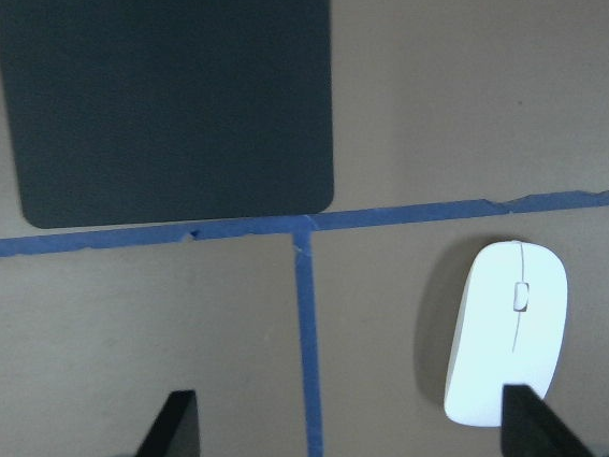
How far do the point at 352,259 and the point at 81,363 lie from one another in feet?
0.542

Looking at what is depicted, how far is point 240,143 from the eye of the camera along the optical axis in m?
0.258

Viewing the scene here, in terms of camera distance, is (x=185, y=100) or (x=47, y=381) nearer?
(x=185, y=100)

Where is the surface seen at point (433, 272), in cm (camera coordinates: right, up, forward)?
(7.3, -2.5, 28.0)

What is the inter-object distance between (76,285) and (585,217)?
28.5 cm

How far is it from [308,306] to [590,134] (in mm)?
180

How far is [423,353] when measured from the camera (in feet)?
0.960

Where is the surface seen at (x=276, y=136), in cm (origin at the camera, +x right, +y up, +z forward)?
(-1.5, 4.8, 25.7)

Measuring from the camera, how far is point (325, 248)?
27.4 centimetres

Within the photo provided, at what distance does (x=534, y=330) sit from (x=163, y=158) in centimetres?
21.7

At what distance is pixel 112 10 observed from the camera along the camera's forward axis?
238 mm

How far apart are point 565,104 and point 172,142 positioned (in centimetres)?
20.8

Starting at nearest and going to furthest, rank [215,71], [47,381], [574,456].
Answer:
[574,456] < [215,71] < [47,381]

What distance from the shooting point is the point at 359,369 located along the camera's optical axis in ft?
0.965

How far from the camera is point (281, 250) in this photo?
274mm

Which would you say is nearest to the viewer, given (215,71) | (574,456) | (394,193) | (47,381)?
(574,456)

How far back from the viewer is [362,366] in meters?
0.294

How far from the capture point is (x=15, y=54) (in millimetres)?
243

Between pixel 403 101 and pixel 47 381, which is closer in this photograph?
pixel 403 101

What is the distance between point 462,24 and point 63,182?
22.0 cm

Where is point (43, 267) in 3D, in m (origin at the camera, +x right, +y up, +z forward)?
(-0.141, -0.021, 0.271)

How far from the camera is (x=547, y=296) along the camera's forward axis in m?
0.265

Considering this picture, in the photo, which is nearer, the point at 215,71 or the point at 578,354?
the point at 215,71
